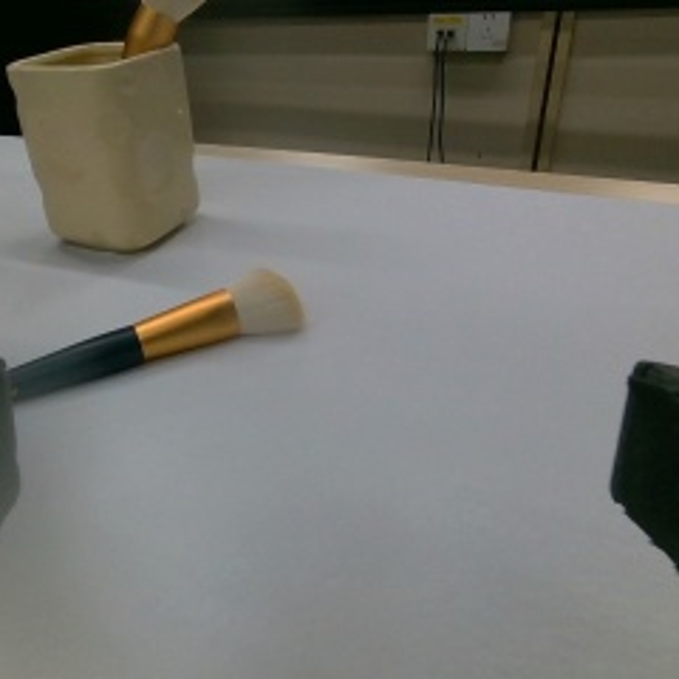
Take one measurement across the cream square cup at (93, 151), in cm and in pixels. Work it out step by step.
Actual span ≈ 9.8 cm
Opposite edges: (31, 167), (190, 127)
Span in pixels = √((190 − 31)² + (167 − 127)²) = 164 px
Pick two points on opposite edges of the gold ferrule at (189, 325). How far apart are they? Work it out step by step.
Actual span ≈ 4.3 cm
Opposite edges: (142, 342), (233, 311)
Span in pixels = √((233 − 142)² + (342 − 311)²) = 96 px
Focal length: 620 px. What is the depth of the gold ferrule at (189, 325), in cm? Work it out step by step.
Distance = focal length × actual span / span in pixels = 620 × 4.3 / 96 = 27.8 cm
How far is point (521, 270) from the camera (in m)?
0.321
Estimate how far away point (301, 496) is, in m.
0.205
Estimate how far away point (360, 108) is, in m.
1.517
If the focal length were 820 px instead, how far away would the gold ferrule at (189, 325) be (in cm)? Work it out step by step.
Distance = focal length × actual span / span in pixels = 820 × 4.3 / 96 = 36.7 cm
